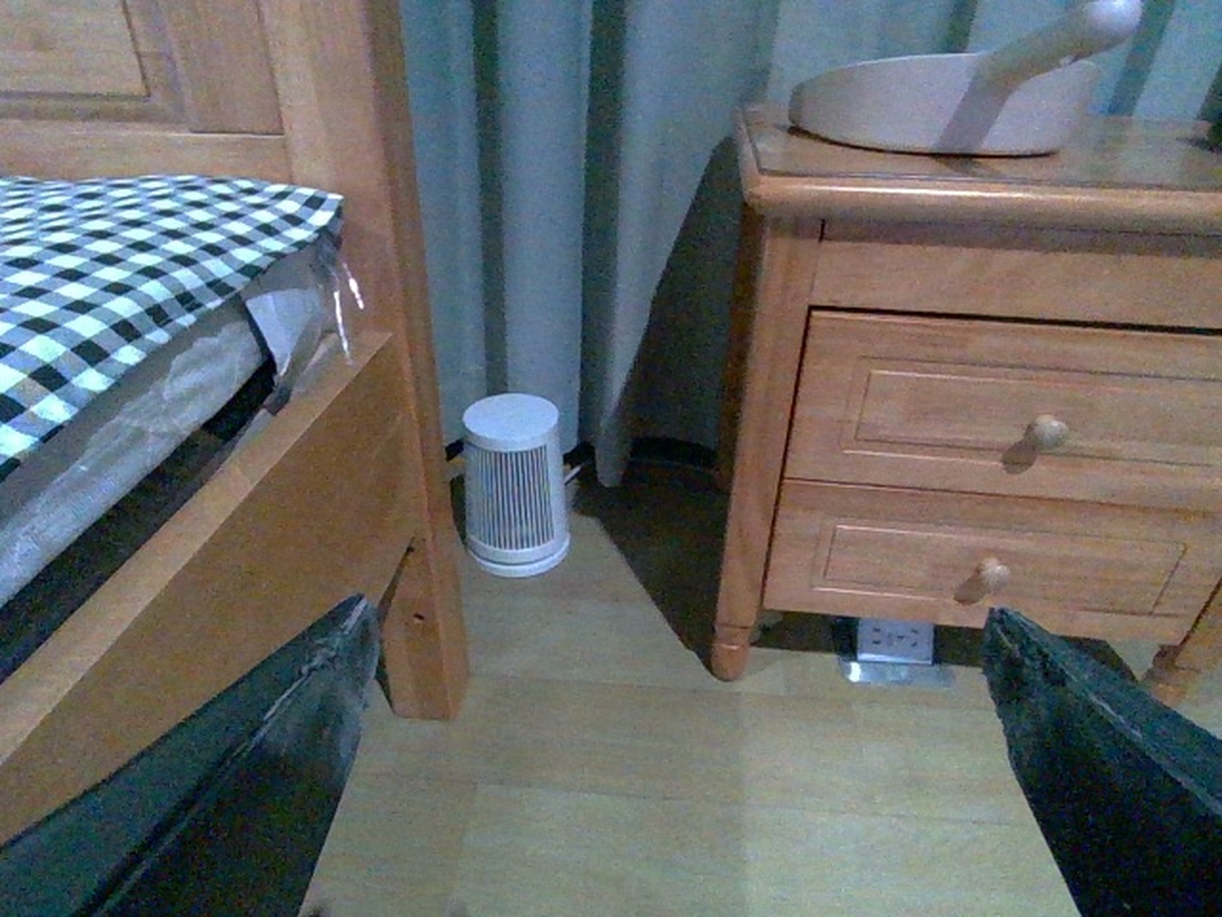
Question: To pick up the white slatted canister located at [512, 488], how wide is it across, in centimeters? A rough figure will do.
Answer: Maybe 12 centimeters.

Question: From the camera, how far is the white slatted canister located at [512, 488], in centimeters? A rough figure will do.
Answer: 87 centimeters, roughly.

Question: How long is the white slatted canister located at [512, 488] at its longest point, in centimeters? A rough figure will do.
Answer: I'd guess 22 centimeters.

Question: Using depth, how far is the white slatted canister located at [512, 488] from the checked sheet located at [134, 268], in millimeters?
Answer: Just about 570 millimeters.

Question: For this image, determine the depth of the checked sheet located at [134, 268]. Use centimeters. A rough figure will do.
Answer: It's 32 centimeters away.

